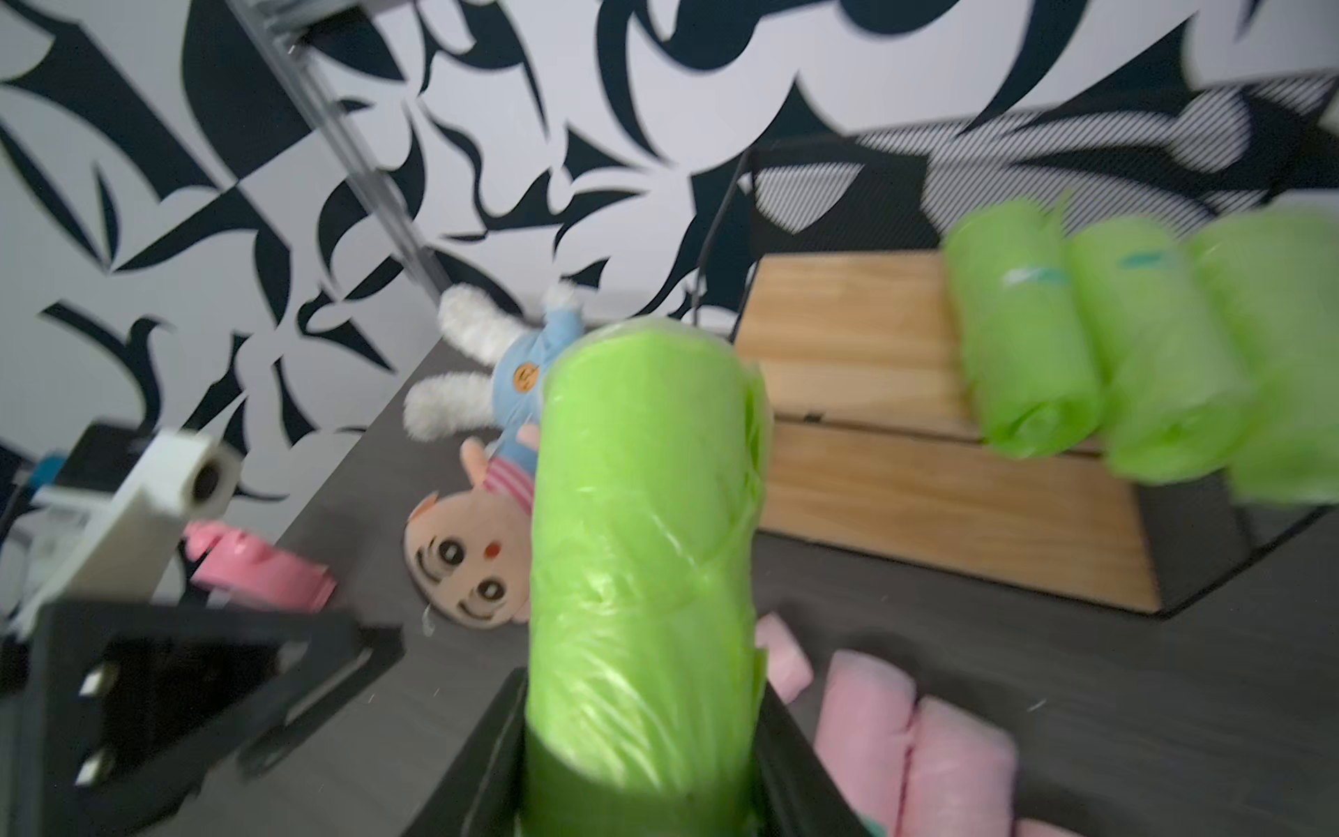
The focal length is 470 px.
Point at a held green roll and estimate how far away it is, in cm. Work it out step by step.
Location: (645, 472)
Opposite edges: (531, 575), (750, 584)
Apparent size = √((750 − 531)² + (584 − 575)²) = 219 px
Real size ≈ 3.9 cm
Depth = focal length × real size / apparent size = 470 × 3.9 / 219 = 8.4 cm
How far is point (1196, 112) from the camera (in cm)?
33.9
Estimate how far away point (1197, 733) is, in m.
0.276
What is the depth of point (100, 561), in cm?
17.7
